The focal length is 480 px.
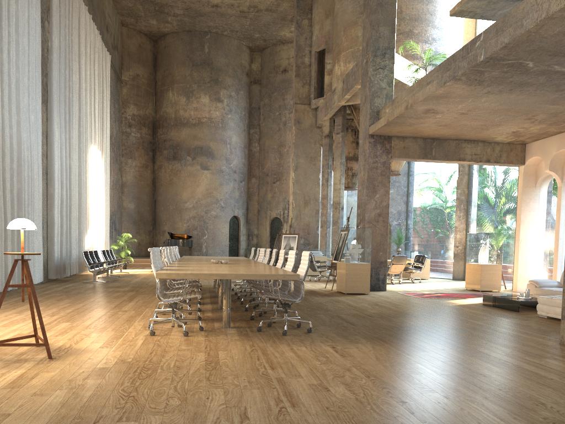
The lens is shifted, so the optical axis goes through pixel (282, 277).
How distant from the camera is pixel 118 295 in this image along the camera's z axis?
9.96 metres

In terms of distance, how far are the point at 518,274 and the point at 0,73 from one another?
1279cm

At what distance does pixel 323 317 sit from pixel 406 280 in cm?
974

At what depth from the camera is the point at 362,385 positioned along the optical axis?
381cm

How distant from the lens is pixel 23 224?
4.43 metres

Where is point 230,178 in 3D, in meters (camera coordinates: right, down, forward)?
(-2.69, -5.14, 25.04)

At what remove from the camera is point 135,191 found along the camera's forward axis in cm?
2453

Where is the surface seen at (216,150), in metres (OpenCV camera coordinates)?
(-3.33, -6.40, 24.52)

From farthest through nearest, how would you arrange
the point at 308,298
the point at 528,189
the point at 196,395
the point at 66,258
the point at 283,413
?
the point at 66,258
the point at 528,189
the point at 308,298
the point at 196,395
the point at 283,413

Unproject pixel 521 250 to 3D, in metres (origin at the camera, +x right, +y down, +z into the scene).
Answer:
(6.31, -0.71, 12.82)

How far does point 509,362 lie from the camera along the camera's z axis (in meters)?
4.71

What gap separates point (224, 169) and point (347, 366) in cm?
2167

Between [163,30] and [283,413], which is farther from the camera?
[163,30]

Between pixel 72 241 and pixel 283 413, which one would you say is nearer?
pixel 283 413

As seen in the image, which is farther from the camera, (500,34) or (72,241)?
(72,241)

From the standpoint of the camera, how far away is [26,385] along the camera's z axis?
3625 millimetres

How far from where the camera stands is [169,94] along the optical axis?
24.4m

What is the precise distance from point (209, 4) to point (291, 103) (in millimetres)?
6058

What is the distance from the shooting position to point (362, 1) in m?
15.1

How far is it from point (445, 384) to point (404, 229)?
51.6 feet

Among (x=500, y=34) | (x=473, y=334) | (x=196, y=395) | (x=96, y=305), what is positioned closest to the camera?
(x=196, y=395)

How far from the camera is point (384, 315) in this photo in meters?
7.81

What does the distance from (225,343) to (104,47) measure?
57.9ft
